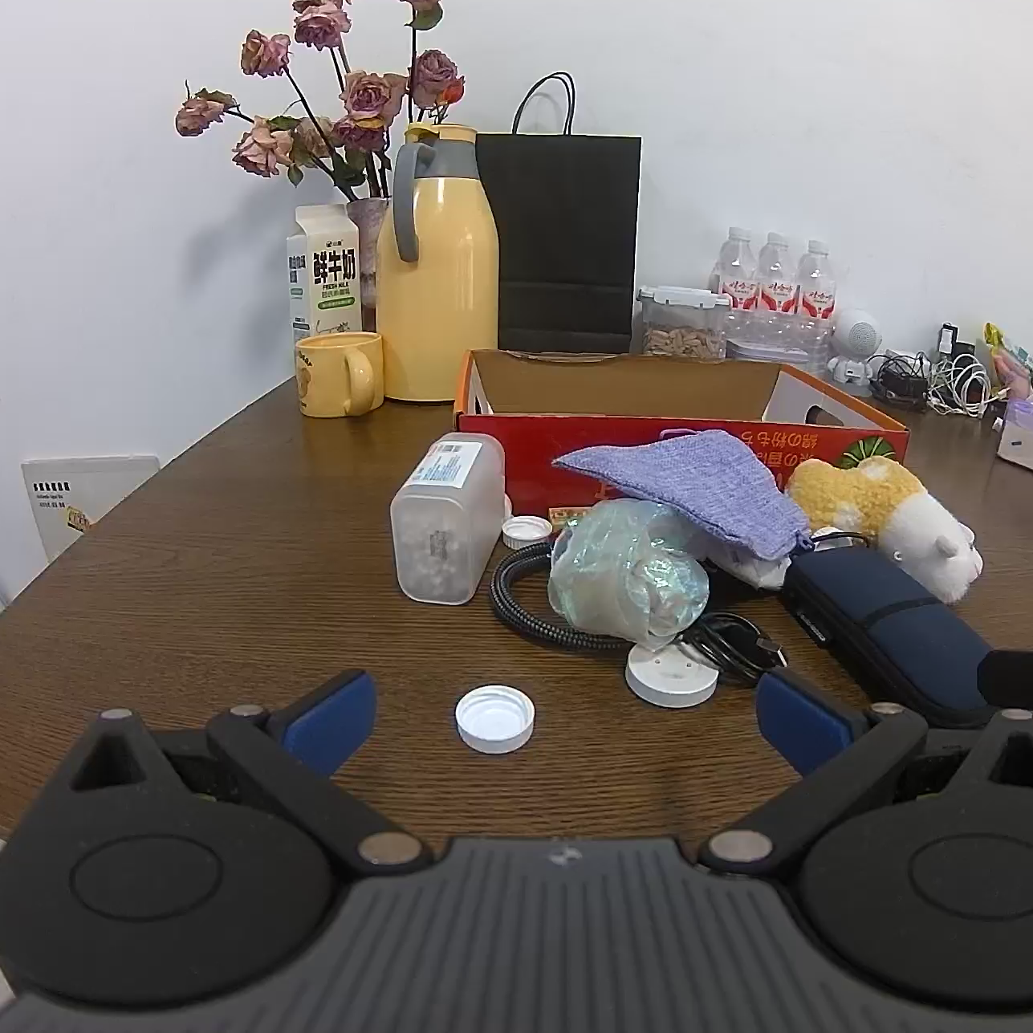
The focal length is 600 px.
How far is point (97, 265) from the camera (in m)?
0.733
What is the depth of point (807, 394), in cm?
53.5
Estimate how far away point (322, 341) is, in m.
0.605
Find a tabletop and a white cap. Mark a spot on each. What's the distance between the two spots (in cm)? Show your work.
Tabletop: at (210, 568), depth ~ 31.6 cm
White cap: at (495, 718), depth ~ 21.9 cm
Difference in the image plane ~ 19.4 cm
Depth difference = 31.6 - 21.9 = 9.7 cm
Total distance = sqrt(difference in the image plane**2 + depth difference**2) = sqrt(19.4**2 + 9.7**2) = 21.7 cm
